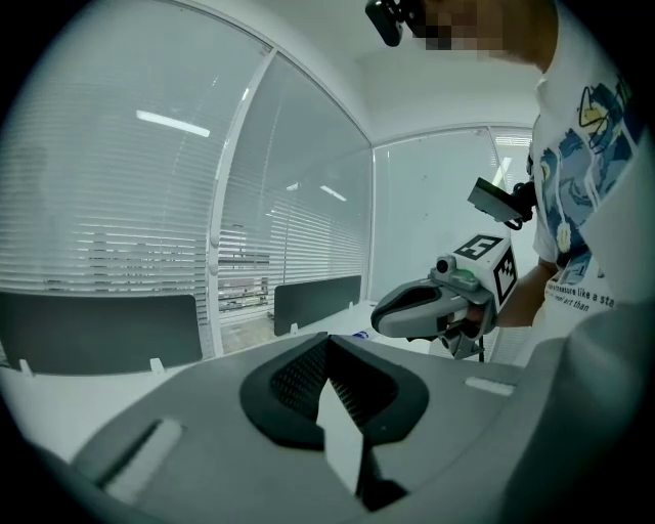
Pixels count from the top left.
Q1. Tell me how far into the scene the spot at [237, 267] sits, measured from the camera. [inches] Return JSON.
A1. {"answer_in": 20.8}

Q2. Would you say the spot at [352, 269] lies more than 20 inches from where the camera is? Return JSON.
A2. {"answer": true}

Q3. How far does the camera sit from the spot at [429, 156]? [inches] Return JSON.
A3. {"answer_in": 41.2}

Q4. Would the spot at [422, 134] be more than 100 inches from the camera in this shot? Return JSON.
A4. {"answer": false}

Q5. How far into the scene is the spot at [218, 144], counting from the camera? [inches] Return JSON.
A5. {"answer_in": 16.4}

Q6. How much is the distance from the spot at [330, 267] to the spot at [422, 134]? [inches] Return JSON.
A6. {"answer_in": 58.4}

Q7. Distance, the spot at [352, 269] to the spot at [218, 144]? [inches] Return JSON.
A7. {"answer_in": 42.4}

